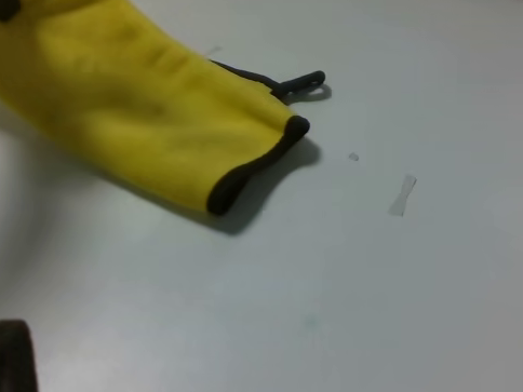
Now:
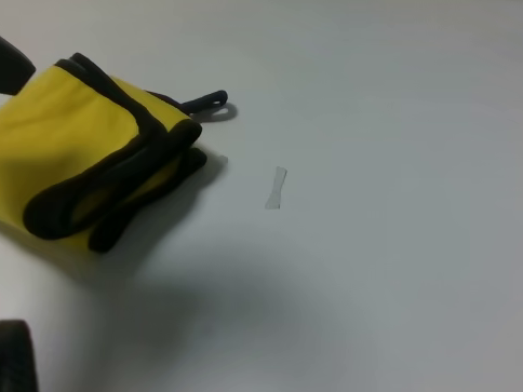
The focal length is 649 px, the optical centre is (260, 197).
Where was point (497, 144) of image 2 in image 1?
out of view
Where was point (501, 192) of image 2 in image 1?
out of view
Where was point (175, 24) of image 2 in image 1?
[327, 17]
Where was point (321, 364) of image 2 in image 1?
[420, 380]
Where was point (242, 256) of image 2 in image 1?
[357, 256]
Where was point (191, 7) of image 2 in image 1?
[346, 2]
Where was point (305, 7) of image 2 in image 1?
[462, 17]
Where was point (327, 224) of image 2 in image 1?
[450, 241]
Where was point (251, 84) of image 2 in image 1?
[393, 88]
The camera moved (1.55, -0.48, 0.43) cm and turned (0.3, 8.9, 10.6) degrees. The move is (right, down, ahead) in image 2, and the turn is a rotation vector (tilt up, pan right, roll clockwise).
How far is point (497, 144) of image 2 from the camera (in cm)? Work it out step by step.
In image 1: out of view, so can't triangulate
Estimated depth: about 50.5 cm
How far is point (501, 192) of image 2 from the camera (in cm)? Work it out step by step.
In image 1: out of view, so can't triangulate
Estimated depth: about 47.3 cm
